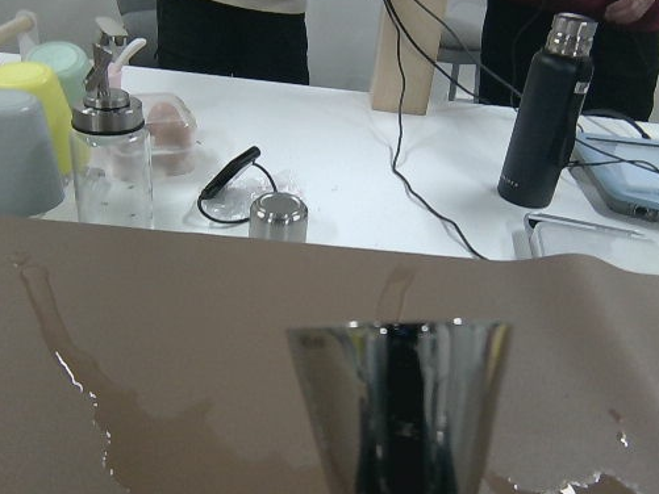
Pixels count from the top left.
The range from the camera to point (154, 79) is 1.02 m.
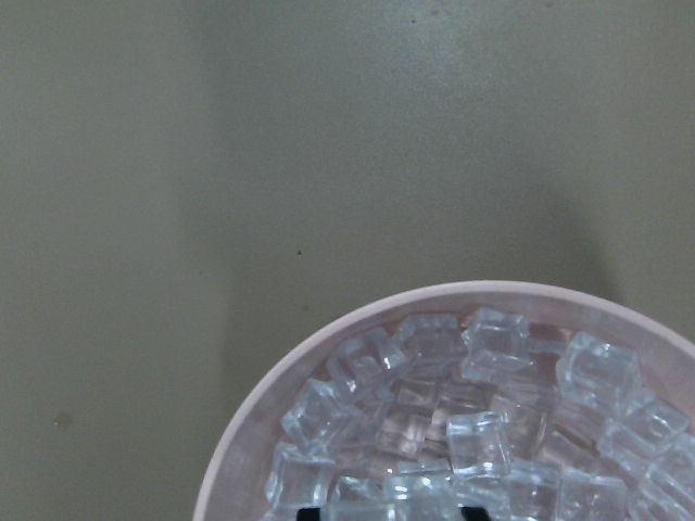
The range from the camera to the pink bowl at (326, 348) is 0.19 m.
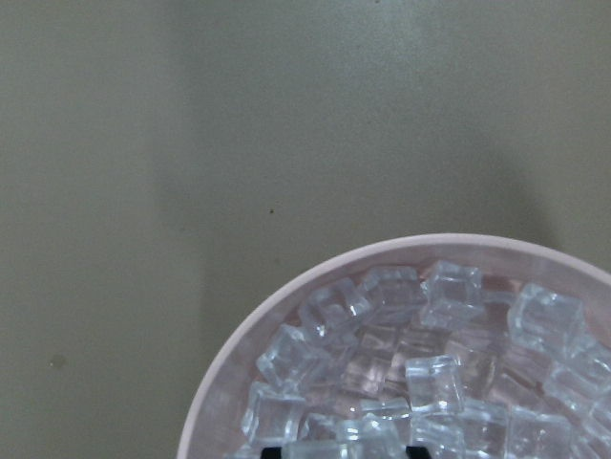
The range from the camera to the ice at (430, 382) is 0.20 m.
